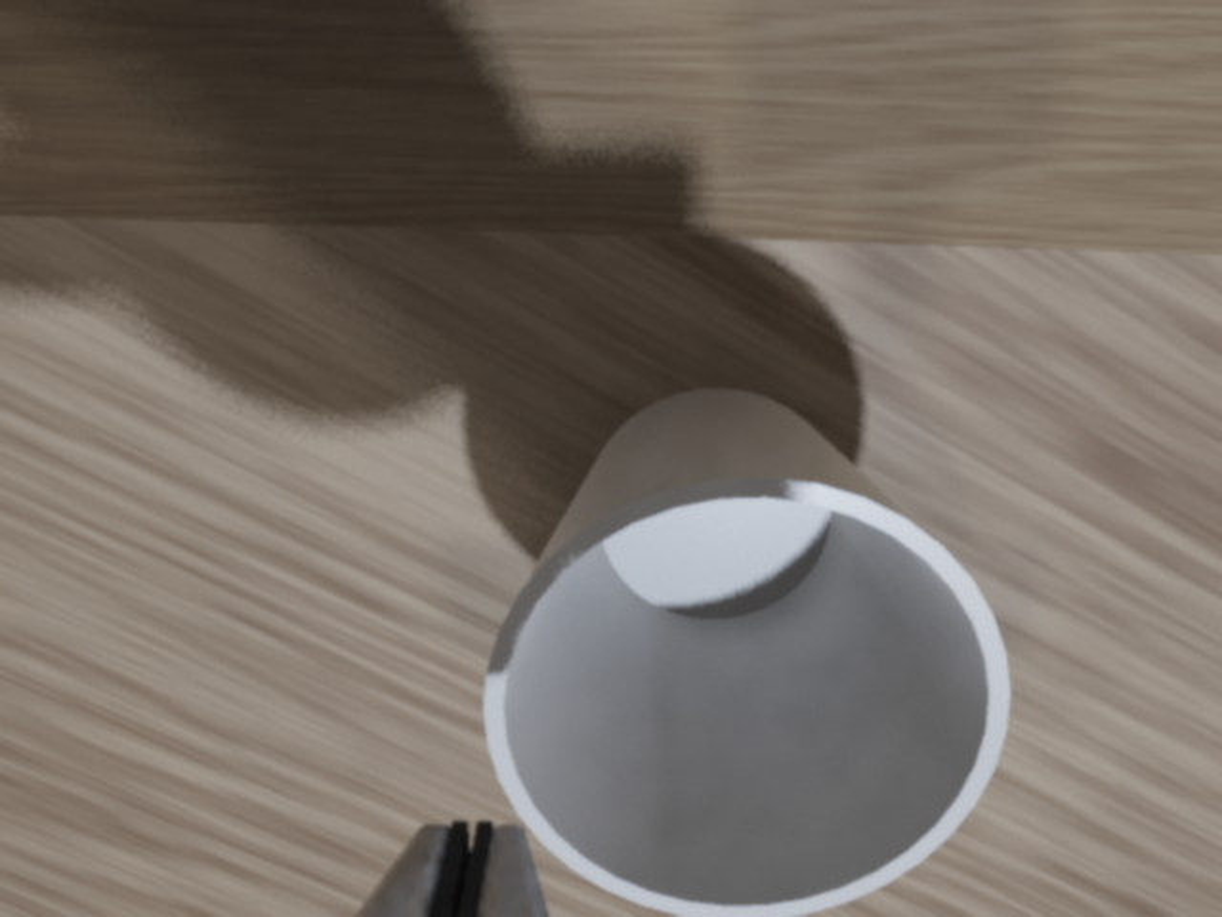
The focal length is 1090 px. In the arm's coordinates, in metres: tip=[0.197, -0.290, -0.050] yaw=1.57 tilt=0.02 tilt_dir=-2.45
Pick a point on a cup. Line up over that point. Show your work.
Cup: pixel (741, 671)
Going straight down, the gripper lands at: (509, 684)
Gap right in the image ~ 0.041 m
Gap up in the image ~ -0.031 m
Image right, in the arm's axes = (cos(yaw), sin(yaw)) = (cos(1.57), sin(1.57)) = (0.001, 1.000)
Image up, in the arm's axes = (-sin(yaw), cos(yaw)) = (-1.000, 0.001)
Move = gap right * image right + gap up * image up = 0.041 * (0.001, 1.000) + (-0.031) * (-1.000, 0.001) = (0.031, 0.041) m
New position = tip + move = (0.197, -0.290) + (0.031, 0.041) = (0.228, -0.249) m
Length of the move = sqrt(0.031**2 + 0.041**2) = 0.051 m
Already lined up (within 0.02 m)? 0.051 >= 0.02, so no
